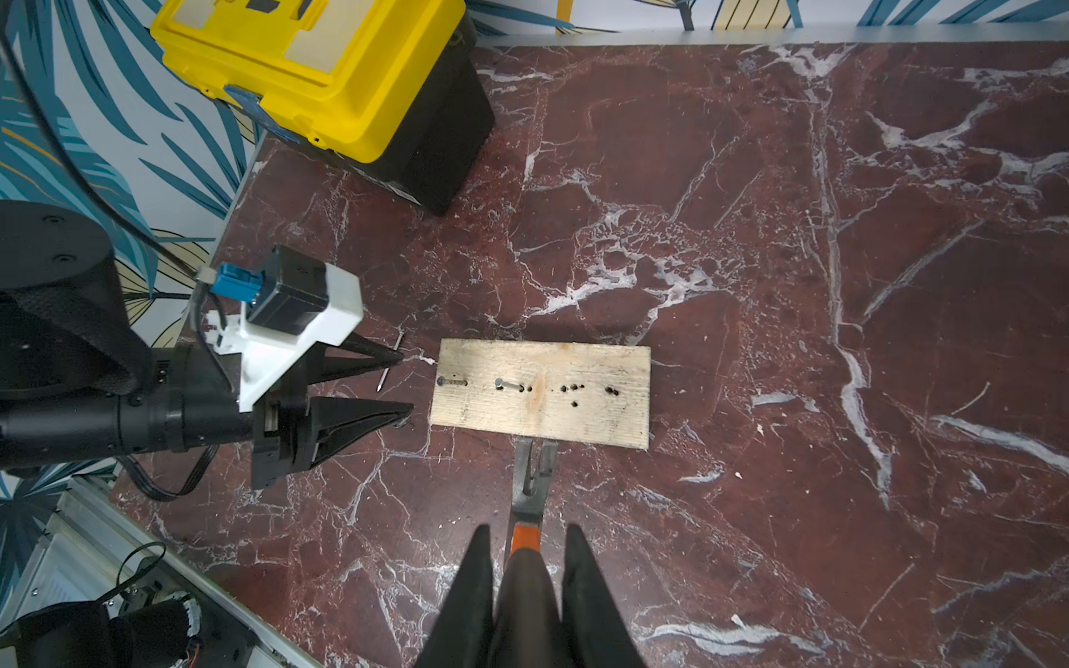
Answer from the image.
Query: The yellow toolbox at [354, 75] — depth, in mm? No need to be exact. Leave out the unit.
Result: 300
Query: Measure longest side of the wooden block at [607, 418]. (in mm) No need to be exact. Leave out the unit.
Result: 197
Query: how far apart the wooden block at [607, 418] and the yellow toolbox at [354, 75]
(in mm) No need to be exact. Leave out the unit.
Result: 331
